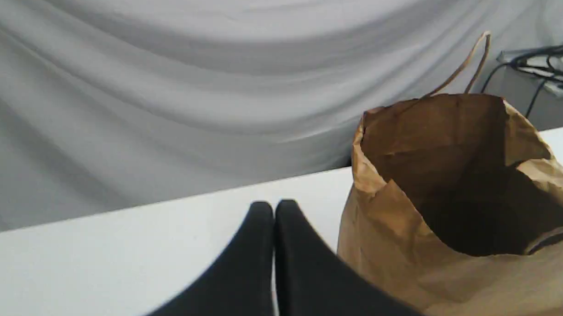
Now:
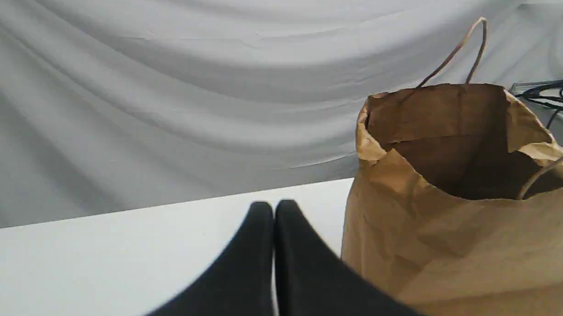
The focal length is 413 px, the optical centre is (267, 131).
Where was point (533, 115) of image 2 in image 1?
[532, 128]
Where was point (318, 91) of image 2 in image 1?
[306, 65]
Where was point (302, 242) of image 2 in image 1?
on the gripper
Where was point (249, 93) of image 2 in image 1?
[235, 69]
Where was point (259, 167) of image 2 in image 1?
[247, 142]
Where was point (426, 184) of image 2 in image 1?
[428, 232]
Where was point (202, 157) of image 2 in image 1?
[189, 134]
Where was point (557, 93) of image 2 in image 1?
[544, 62]
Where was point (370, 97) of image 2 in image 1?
[366, 112]
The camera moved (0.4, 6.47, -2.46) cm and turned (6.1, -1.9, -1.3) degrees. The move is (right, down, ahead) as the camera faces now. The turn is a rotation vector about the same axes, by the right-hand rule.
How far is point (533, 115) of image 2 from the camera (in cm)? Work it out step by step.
Match in image 1: (532, 128)
Lens distortion: small
Corrected for the turn = (532, 128) rotated by (-6.1, 1.9, 1.3) degrees = (553, 179)
Parallax in y = 179 - 115 = 64 px
Pixels from centre = 179 - 131 = 48 px
Depth = (focal length * move down - pixels from centre * move ahead) / parallax = (413 * 6.47 - 48 * (-2.46)) / 64 = (2672.11 - (-118.08)) / 64 = 2790.19 / 64 = 43.6 cm
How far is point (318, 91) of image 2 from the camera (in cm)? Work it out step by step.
Match in image 1: (306, 65)
Lens distortion: small
Corrected for the turn = (306, 65) rotated by (-6.1, 1.9, 1.3) degrees = (320, 110)
Parallax in y = 110 - 91 = 19 px
Pixels from centre = 110 - 131 = -21 px
Depth = (focal length * move down - pixels from centre * move ahead) / parallax = (413 * 6.47 - (-21) * (-2.46)) / 19 = (2672.11 - 51.66) / 19 = 2620.45 / 19 = 137.9 cm
